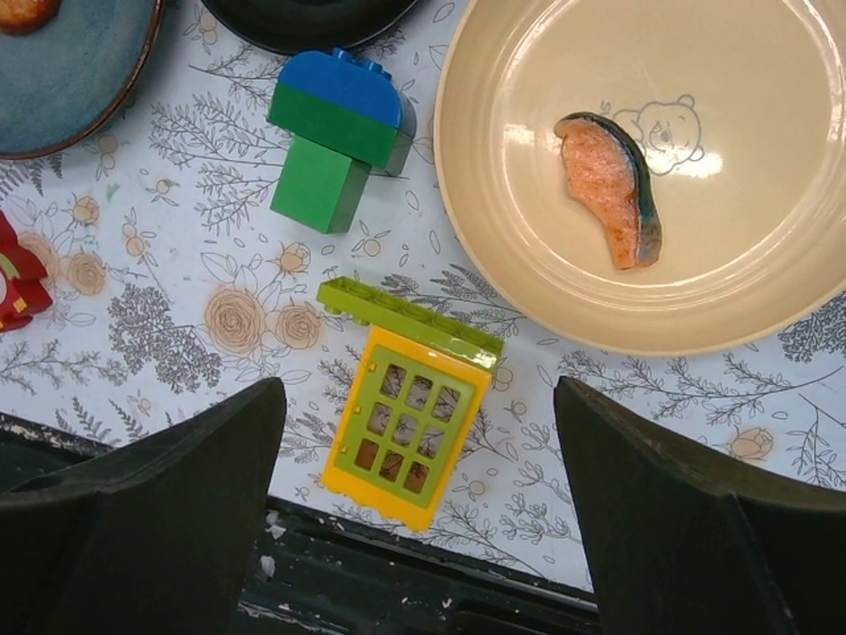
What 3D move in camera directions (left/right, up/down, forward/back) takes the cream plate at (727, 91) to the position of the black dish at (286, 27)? 203 millimeters left, then 42 millimeters up, then 23 millimeters forward
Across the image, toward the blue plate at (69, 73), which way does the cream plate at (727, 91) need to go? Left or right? Left
